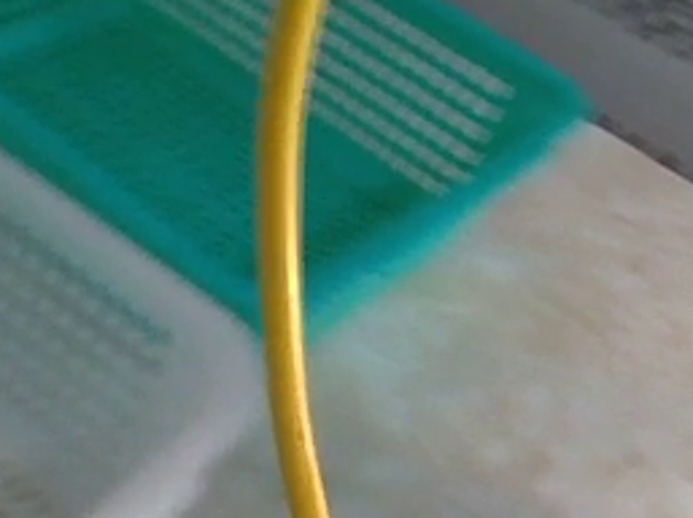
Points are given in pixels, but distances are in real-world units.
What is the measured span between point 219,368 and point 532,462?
201 mm

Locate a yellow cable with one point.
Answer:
(284, 233)

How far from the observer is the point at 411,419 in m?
0.503

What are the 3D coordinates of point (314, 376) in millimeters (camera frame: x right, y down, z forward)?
(-16, 57, 510)

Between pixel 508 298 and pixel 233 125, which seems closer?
pixel 508 298

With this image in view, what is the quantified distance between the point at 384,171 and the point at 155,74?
0.515 feet

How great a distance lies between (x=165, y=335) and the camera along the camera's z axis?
36.6 centimetres

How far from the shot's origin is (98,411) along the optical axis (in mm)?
394

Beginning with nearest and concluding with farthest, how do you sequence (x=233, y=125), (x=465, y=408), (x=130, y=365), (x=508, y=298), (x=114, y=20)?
(x=130, y=365)
(x=465, y=408)
(x=508, y=298)
(x=233, y=125)
(x=114, y=20)

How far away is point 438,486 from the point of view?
0.475 metres

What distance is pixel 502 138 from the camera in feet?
1.891

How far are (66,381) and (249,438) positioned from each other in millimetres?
102

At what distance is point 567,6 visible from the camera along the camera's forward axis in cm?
80.0

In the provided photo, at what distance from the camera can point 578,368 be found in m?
0.556

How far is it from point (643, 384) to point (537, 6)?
36.2cm

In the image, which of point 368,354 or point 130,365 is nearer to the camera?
point 130,365

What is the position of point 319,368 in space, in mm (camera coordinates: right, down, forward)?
(-13, 54, 515)

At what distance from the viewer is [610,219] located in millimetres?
662
